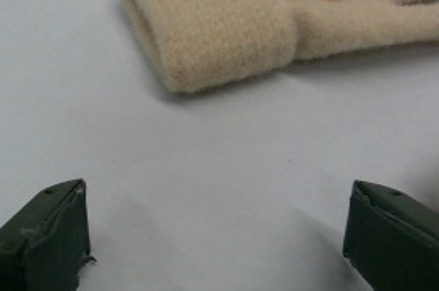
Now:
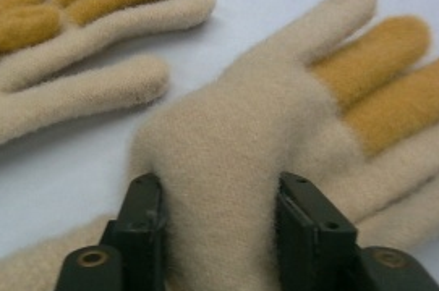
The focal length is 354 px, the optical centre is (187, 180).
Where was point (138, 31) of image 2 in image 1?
out of view
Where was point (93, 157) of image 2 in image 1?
out of view
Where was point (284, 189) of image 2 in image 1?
on the gripper
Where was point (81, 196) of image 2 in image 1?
out of view
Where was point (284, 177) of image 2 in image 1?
on the gripper
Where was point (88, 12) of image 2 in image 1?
out of view
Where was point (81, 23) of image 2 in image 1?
out of view
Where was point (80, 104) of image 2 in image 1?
out of view
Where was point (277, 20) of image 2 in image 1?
out of view
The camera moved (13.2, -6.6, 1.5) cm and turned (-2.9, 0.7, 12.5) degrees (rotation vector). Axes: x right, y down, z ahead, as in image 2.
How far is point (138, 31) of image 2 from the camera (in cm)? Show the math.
In image 1: out of view, so can't triangulate
Depth by eye ≈ 14.7 cm
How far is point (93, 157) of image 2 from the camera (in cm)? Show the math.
In image 1: out of view, so can't triangulate
Depth by eye ≈ 13.1 cm
